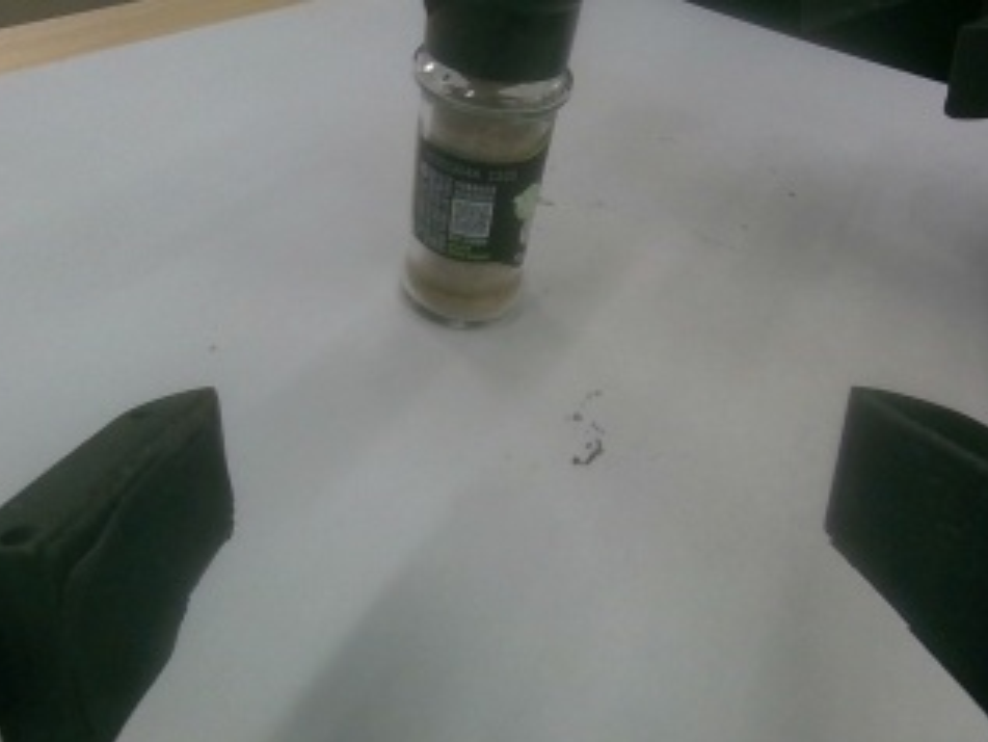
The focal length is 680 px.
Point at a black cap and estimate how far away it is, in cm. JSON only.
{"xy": [500, 38], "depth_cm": 15.5}
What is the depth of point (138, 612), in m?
0.069
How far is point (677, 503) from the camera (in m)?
0.184
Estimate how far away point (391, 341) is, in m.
0.214
